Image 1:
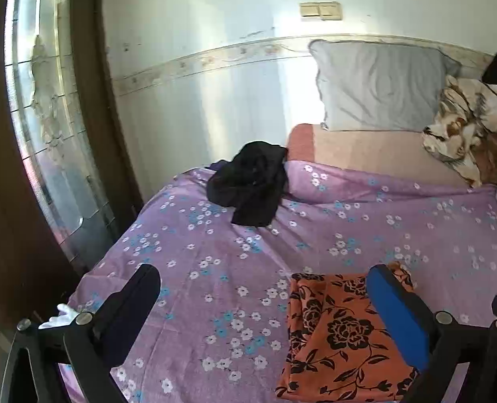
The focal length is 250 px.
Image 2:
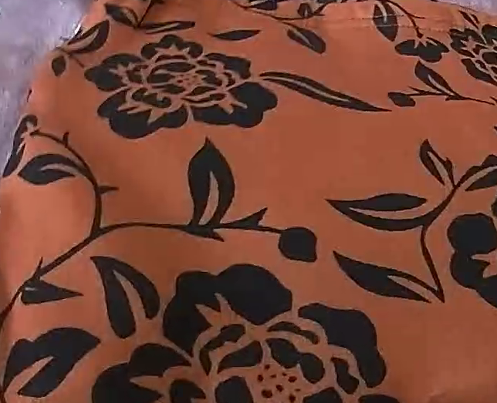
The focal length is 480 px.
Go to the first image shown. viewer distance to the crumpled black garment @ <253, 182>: 82.7 centimetres.
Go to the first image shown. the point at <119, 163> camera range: 112.7 centimetres.
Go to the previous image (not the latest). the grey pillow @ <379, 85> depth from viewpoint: 74.9 centimetres.
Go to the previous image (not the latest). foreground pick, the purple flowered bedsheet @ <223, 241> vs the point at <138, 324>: The point at <138, 324>.
